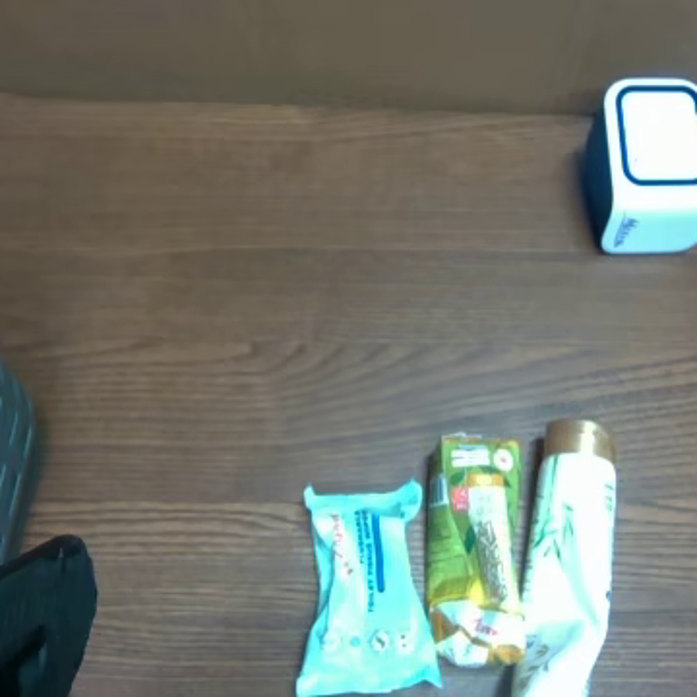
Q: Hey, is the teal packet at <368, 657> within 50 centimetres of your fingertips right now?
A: Yes.
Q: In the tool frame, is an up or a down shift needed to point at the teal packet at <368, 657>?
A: down
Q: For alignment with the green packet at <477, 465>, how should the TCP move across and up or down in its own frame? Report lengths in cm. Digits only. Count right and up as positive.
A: (4.0, -16.9)
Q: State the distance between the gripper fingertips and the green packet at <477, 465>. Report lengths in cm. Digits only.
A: 30.9
